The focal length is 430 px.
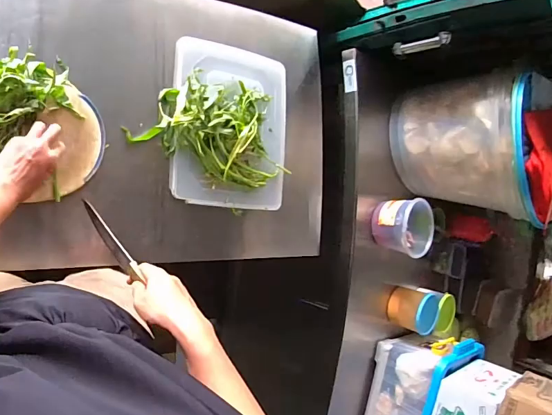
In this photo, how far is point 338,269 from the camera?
112.9 centimetres

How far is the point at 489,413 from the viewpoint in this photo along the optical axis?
0.876 m

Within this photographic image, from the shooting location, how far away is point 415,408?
1094 mm

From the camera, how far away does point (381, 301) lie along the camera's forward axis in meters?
1.200

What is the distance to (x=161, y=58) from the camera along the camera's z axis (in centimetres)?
81.3

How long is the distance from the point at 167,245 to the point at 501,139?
2.651 feet

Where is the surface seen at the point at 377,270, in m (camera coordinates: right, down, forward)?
(0.299, 0.165, 1.197)

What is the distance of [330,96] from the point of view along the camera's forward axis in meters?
1.120

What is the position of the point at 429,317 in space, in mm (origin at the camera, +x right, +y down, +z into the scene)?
(482, 299, 1201)

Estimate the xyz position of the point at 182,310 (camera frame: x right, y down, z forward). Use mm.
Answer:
(-124, 136, 546)

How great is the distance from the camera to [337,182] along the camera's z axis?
3.694 feet

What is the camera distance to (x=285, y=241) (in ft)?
4.191

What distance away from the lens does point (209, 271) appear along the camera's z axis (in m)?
1.698
